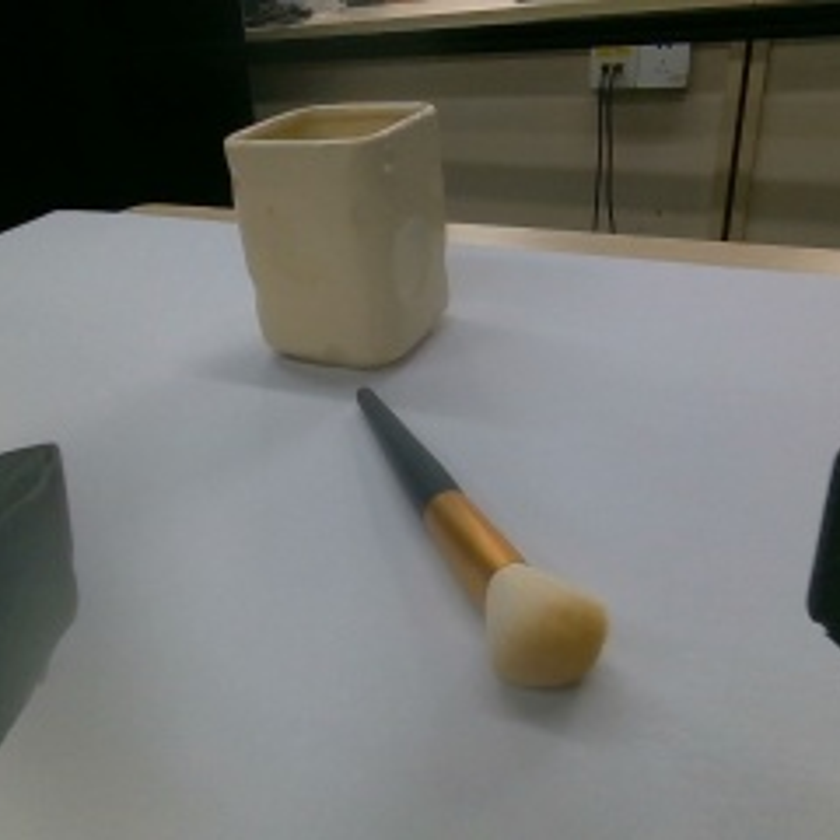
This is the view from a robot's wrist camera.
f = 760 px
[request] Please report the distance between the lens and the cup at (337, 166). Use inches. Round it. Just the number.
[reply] 12
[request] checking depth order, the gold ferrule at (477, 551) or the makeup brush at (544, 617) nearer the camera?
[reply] makeup brush
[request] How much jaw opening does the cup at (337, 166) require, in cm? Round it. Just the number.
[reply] 9
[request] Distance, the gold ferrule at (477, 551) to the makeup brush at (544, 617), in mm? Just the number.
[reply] 40
